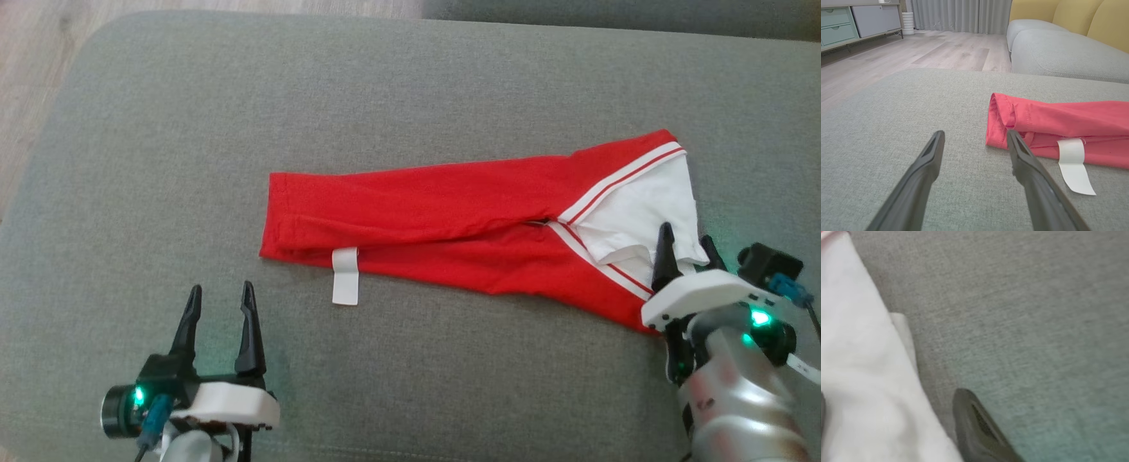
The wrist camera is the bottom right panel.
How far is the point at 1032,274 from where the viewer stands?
0.444ft

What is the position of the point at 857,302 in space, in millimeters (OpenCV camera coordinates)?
(-44, -17, 116)

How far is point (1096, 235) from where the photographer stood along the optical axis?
149 millimetres

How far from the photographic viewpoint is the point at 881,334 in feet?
0.35

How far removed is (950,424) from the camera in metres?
0.10

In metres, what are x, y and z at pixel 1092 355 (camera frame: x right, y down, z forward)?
(0.034, 0.003, 0.109)

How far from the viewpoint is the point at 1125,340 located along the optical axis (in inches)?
4.41

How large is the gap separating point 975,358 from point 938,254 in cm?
6.4

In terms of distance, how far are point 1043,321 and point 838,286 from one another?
0.254 feet

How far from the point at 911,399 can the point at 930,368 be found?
16 millimetres

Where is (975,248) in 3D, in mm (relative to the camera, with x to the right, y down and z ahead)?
(0, -43, 151)

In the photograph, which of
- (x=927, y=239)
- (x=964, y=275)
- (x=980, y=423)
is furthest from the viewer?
(x=927, y=239)

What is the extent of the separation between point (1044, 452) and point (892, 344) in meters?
0.06

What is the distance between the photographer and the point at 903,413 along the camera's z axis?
9.0 centimetres

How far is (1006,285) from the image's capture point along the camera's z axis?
0.13 metres

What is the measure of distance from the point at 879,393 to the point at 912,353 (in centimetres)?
2.0

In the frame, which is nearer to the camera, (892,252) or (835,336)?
(835,336)

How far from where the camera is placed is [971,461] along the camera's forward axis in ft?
0.27

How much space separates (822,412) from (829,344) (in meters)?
0.03

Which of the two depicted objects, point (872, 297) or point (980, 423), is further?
point (872, 297)

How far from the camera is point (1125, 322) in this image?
0.384ft

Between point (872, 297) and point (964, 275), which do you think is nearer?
point (872, 297)

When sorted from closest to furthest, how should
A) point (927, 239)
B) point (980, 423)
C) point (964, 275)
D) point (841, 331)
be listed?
point (980, 423)
point (841, 331)
point (964, 275)
point (927, 239)
